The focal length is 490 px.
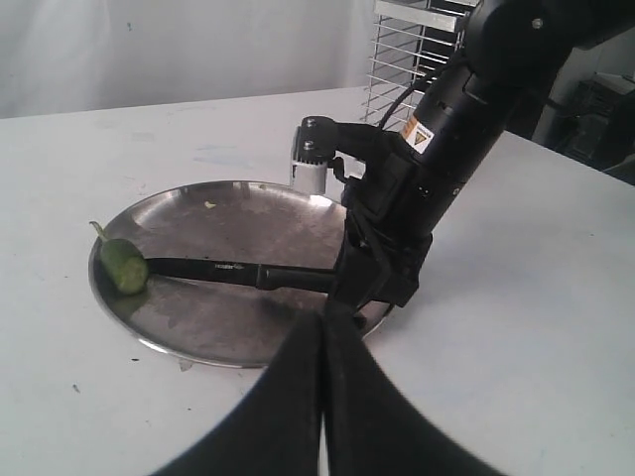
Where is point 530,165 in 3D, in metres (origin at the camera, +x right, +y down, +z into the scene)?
(0.343, -0.082, 0.786)

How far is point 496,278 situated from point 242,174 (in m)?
0.319

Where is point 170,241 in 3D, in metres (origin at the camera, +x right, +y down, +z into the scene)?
(-0.136, 0.024, 0.459)

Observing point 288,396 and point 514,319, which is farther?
point 514,319

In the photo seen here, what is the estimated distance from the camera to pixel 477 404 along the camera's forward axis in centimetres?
34.5

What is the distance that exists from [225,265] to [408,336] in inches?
6.28

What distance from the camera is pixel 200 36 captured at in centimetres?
85.6

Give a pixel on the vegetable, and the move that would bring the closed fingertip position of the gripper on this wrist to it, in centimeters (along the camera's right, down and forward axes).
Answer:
[122,266], offset (-15.4, 0.8, 27.0)

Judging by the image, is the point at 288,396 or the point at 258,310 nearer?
the point at 288,396

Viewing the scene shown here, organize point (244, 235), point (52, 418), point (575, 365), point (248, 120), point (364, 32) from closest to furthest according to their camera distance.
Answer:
point (52, 418) → point (575, 365) → point (244, 235) → point (248, 120) → point (364, 32)

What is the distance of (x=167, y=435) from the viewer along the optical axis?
29.2 centimetres

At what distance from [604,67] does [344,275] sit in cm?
246.5

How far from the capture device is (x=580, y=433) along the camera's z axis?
0.336 metres

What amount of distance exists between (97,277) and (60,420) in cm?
11.9

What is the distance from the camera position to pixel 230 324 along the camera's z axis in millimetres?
378

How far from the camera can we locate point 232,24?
880 mm

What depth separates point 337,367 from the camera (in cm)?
8.9

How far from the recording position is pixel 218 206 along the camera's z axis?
1.699 feet
